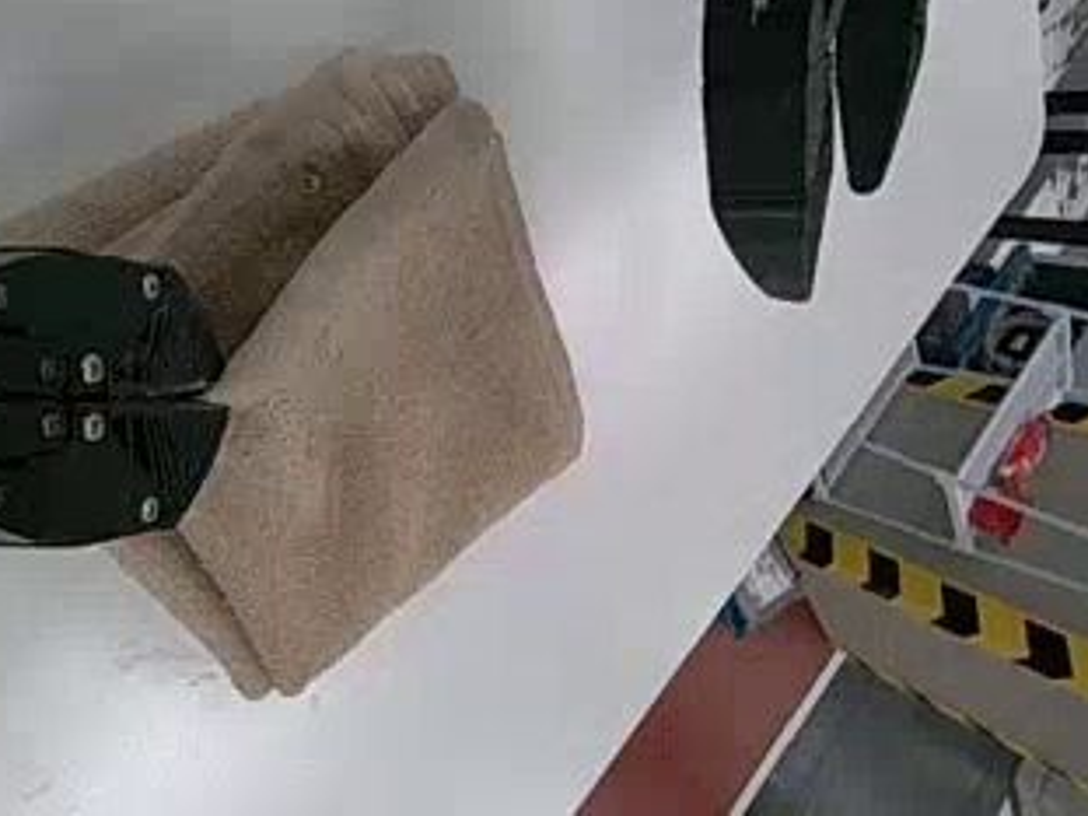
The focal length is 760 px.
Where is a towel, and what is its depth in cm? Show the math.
Position in the image: (330, 215)
Edges: (199, 130), (424, 582)
Size in the image = √((424 - 199)² + (582 - 130)²) = 505 px
Physical size ≈ 20.2 cm
Distance = focal length × physical size / size in the image = 760 × 20.2 / 505 = 30.4 cm
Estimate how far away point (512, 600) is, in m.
0.423
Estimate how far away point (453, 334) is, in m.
0.311
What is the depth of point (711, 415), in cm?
48.6
